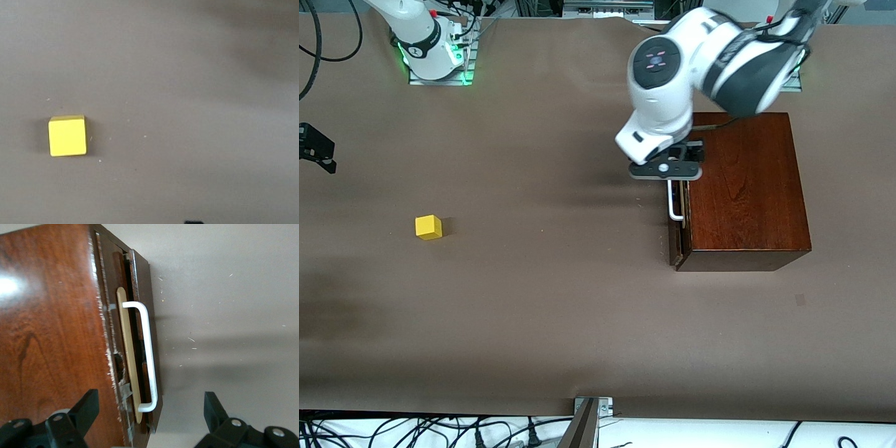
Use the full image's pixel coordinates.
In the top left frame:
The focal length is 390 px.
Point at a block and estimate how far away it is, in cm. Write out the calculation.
Location: (67, 137)
Opposite edges: (67, 116), (69, 156)
Size in the image = √((69 − 67)² + (156 − 116)²) = 40 px
Real size ≈ 5.6 cm
Distance = focal length × real size / size in the image = 390 × 5.6 / 40 = 54.6 cm
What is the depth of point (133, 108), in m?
0.583
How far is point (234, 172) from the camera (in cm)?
59.1
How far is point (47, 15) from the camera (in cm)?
57.3
